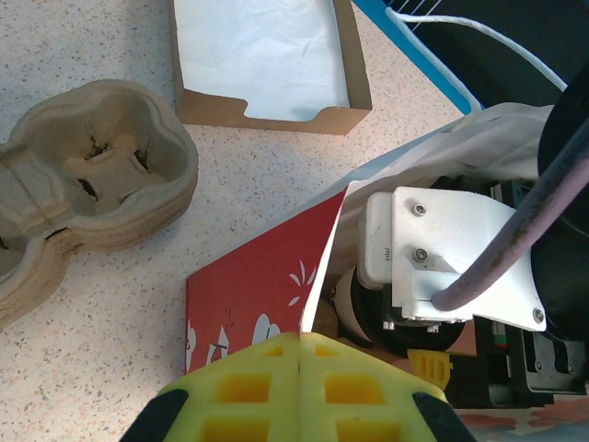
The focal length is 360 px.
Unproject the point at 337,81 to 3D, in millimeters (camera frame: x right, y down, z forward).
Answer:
(53, -171, 441)

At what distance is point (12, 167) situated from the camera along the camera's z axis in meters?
0.22

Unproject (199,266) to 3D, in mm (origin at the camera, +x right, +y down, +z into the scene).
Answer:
(-89, 43, 334)

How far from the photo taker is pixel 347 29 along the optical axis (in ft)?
1.46

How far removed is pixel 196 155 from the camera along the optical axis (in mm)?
261

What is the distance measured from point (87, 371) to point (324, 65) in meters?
0.40

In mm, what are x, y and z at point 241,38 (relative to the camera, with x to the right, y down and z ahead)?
(-59, -205, 401)

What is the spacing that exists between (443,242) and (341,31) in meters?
0.40

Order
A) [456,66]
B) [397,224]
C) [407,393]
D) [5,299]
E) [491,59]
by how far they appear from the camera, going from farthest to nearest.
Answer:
[456,66]
[491,59]
[5,299]
[397,224]
[407,393]

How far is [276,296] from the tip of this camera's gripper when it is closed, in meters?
0.04

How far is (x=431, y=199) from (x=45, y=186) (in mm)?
222

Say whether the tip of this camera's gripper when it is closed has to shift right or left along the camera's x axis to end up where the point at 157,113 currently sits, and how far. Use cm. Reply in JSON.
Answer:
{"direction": "left", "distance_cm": 10.2}

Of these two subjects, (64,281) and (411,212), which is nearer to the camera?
(411,212)

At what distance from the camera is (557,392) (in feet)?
0.50

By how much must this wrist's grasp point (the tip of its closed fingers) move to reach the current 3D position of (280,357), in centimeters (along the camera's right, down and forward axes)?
(-0.4, -0.5, -1.7)

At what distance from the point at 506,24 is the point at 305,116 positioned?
336mm

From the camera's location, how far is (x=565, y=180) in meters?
0.08

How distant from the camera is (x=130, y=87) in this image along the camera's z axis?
0.26 meters

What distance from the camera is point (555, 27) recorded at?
469 mm

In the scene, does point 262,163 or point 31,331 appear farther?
point 262,163

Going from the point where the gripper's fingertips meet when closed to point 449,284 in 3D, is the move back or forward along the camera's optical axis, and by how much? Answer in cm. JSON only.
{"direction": "forward", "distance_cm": 4.2}

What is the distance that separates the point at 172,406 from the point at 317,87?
1.367 ft

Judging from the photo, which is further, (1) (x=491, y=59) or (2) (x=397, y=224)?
(1) (x=491, y=59)

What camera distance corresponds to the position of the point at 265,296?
5.36 inches

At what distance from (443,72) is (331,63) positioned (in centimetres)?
22.7

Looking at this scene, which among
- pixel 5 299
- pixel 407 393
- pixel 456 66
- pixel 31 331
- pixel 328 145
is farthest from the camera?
pixel 456 66

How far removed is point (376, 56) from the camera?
0.51 m
